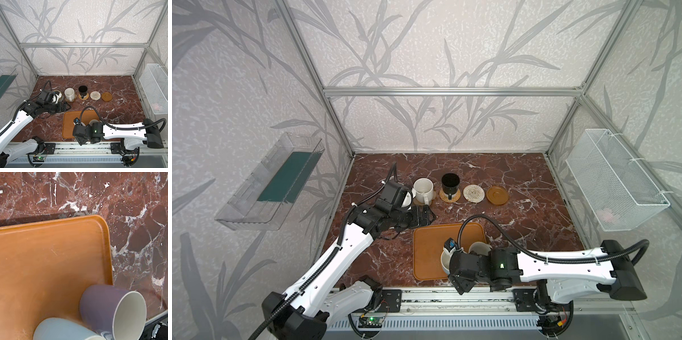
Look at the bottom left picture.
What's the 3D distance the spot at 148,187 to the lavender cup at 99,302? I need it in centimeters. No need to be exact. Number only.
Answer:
31
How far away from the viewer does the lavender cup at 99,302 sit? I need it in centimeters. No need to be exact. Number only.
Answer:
32
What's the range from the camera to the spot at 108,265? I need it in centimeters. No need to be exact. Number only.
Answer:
40
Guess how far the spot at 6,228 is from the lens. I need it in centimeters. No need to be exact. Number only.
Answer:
25
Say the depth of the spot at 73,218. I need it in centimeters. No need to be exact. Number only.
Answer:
32
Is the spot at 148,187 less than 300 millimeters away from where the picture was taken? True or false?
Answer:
false
